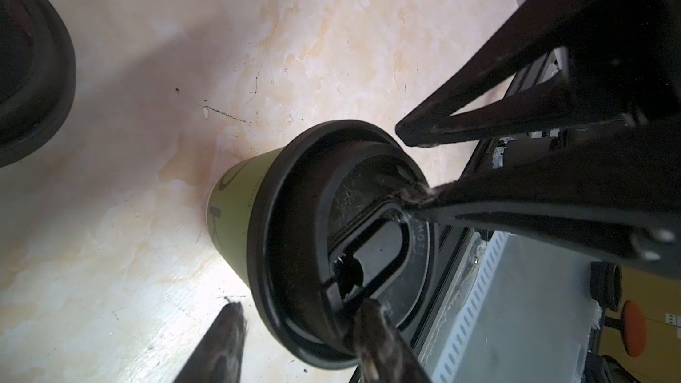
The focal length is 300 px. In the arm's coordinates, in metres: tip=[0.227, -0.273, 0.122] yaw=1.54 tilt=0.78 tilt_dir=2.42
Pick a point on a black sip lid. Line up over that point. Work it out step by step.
Black sip lid: pixel (291, 229)
Going straight down, the gripper lands at: (295, 323)
Gap right in the image: about -0.002 m
Gap up in the image: about 0.027 m
Image right, in the arm's axes = (cos(yaw), sin(yaw)) = (cos(1.54), sin(1.54)) = (0.031, 1.000)
Image up, in the arm's axes = (-sin(yaw), cos(yaw)) = (-1.000, 0.031)
Move = gap right * image right + gap up * image up = -0.002 * (0.031, 1.000) + 0.027 * (-1.000, 0.031) = (-0.027, -0.001) m
Goal = tip + move = (0.227, -0.273) + (-0.027, -0.001) = (0.200, -0.274) m
Length of the move = sqrt((-0.027)^2 + (-0.001)^2) = 0.027 m
Already lined up (within 0.02 m)? 0.027 >= 0.02, so no
